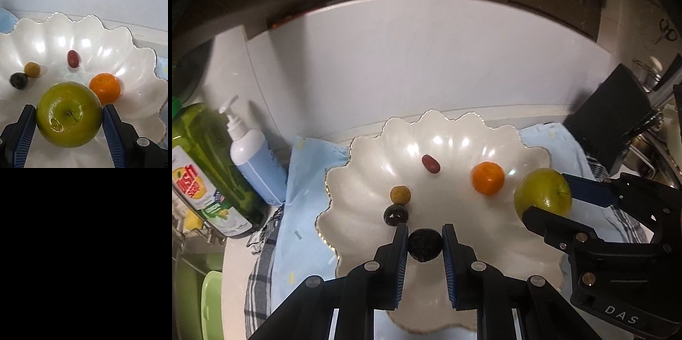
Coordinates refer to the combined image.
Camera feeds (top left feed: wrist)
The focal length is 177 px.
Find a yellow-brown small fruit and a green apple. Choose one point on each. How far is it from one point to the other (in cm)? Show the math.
Yellow-brown small fruit: at (32, 69), depth ≈ 27.0 cm
Green apple: at (69, 118), depth ≈ 10.4 cm
Difference in the image plane ≈ 6.1 cm
Depth difference = 27.0 - 10.4 = 16.6 cm
Distance = √(difference in the image plane² + depth difference²) = √(6.1² + 16.6²) = 17.7 cm
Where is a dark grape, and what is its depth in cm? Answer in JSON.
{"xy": [18, 80], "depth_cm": 25.5}
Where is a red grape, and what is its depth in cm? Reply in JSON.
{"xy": [74, 59], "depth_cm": 29.3}
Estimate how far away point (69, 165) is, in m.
0.17
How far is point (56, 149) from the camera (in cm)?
19.8
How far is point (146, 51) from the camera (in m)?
0.23
